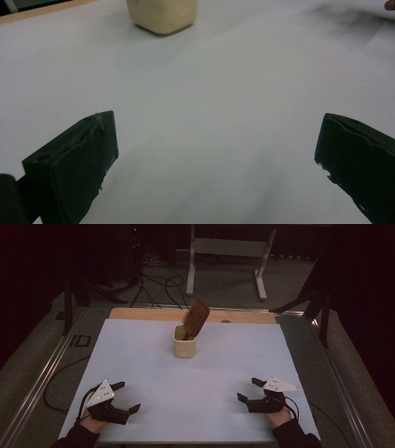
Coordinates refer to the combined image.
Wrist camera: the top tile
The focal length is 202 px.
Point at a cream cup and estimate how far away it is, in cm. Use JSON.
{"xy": [163, 15], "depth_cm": 26.0}
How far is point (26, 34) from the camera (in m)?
0.275
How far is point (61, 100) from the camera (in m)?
0.190
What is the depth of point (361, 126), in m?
0.073
